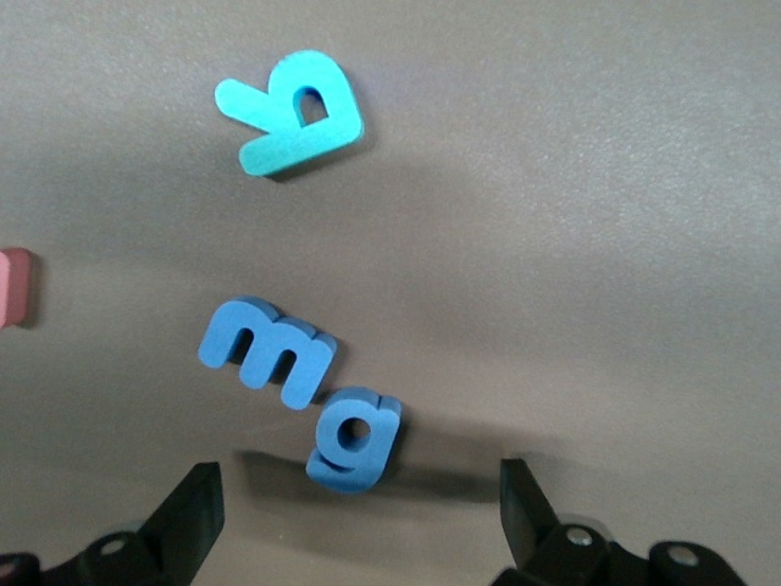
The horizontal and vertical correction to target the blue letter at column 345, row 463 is 0.4 cm left and 1.1 cm up.
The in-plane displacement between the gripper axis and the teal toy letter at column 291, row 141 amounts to 1.6 cm left and 10.4 cm up.
